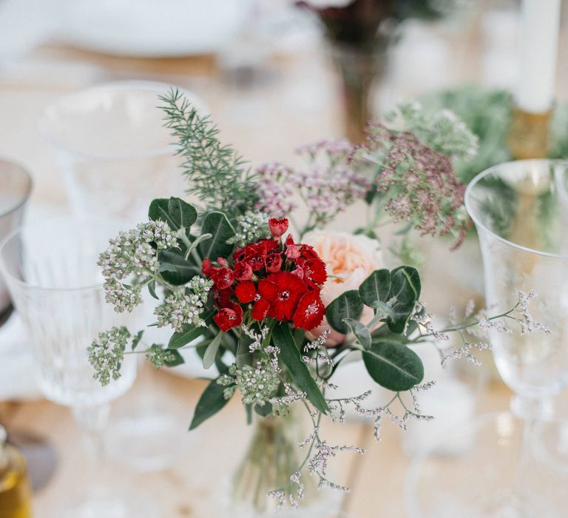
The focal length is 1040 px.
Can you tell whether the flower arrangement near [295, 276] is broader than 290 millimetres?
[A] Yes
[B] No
B
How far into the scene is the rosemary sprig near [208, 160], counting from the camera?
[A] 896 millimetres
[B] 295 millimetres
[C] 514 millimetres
C
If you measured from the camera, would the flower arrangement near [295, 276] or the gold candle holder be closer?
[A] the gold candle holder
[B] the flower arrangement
B
